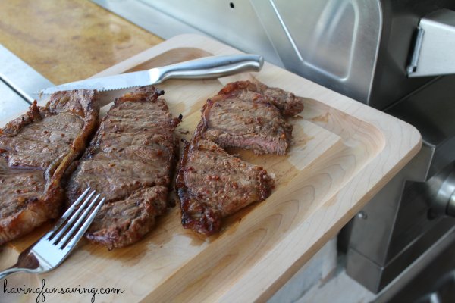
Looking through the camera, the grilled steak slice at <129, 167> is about 56.0 cm away.
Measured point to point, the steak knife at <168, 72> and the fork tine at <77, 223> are 19.5 cm apart.
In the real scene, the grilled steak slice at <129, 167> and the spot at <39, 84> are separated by 18.6 cm, point to point.
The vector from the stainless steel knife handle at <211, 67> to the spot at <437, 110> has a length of 21.5 cm.
